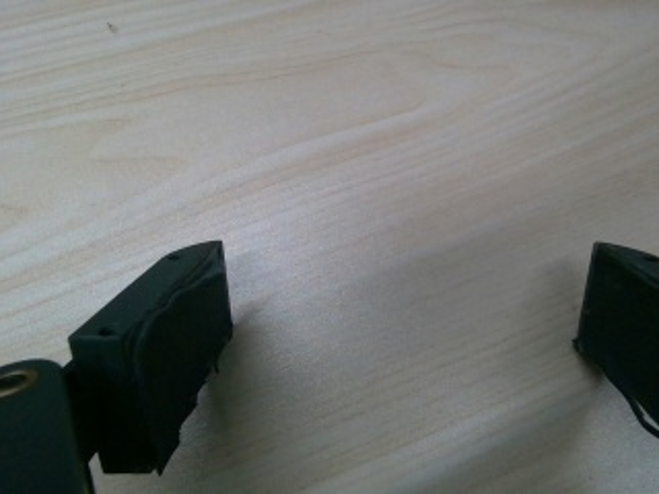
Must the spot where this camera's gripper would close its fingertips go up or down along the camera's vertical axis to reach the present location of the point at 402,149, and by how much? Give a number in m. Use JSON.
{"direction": "up", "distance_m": 0.036}

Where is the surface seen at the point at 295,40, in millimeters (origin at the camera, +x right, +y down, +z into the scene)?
(-11, -71, 154)

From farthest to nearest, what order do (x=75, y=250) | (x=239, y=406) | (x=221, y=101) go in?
(x=221, y=101) > (x=75, y=250) > (x=239, y=406)

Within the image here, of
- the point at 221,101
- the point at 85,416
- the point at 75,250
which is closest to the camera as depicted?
the point at 85,416

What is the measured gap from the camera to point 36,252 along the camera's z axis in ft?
0.40

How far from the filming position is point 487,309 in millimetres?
105

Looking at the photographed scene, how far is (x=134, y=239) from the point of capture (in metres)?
0.12

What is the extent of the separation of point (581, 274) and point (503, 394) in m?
0.04

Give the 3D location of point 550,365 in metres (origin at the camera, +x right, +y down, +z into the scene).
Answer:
(0.051, 0.027, 0.098)

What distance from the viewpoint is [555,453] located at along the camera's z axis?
9.0cm

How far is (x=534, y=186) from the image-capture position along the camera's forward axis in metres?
0.12

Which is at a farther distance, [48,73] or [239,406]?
[48,73]

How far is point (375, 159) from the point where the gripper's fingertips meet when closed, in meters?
0.04

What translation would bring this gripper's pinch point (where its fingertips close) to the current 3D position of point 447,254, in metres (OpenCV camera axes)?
(0.011, -0.006, 0.001)

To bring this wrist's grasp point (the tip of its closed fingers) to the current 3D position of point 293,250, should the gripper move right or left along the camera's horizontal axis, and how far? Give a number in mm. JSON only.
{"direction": "left", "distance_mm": 29}

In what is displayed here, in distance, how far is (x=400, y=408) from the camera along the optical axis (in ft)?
0.32

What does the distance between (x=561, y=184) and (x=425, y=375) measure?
67 mm

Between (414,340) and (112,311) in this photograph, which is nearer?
(112,311)

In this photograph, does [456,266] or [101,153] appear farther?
[101,153]

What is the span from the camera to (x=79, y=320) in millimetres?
113

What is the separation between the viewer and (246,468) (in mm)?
94

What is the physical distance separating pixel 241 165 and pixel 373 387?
0.07 metres

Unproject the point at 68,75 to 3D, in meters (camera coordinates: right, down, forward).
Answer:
(-0.085, -0.057, 0.154)

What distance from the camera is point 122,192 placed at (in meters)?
0.13

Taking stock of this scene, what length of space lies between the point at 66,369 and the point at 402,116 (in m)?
0.11

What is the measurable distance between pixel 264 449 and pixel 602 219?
0.335ft

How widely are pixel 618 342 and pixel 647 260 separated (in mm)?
16
